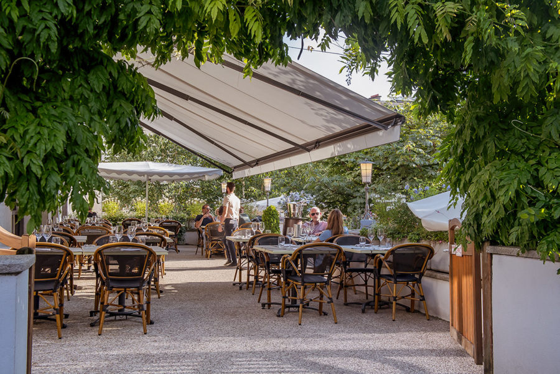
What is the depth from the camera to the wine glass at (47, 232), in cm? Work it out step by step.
Opposite edges: (48, 224), (46, 241)
Actual size across the view ≈ 21.1 cm
Size in the image = √((48 − 46)² + (241 − 224)²) = 17 px
Focal length ≈ 500 px
Depth = focal length × actual size ÷ size in the image = 500 × 21.1 ÷ 17 = 620.6 cm
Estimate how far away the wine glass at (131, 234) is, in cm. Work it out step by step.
Opposite edges: (132, 225), (130, 241)
Actual size across the view ≈ 21.9 cm
Size in the image = √((132 − 130)² + (241 − 225)²) = 16 px
Depth = focal length × actual size ÷ size in the image = 500 × 21.9 ÷ 16 = 684.4 cm
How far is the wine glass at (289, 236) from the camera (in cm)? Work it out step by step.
Opposite edges: (290, 227), (290, 243)
Actual size across the view ≈ 25.0 cm
Size in the image = 243 − 227 = 16 px
Depth = focal length × actual size ÷ size in the image = 500 × 25.0 ÷ 16 = 781.2 cm
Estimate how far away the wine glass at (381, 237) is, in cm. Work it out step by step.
Opposite edges: (380, 228), (380, 245)
Actual size across the view ≈ 21.4 cm
Size in the image = 245 − 228 = 17 px
Depth = focal length × actual size ÷ size in the image = 500 × 21.4 ÷ 17 = 629.4 cm
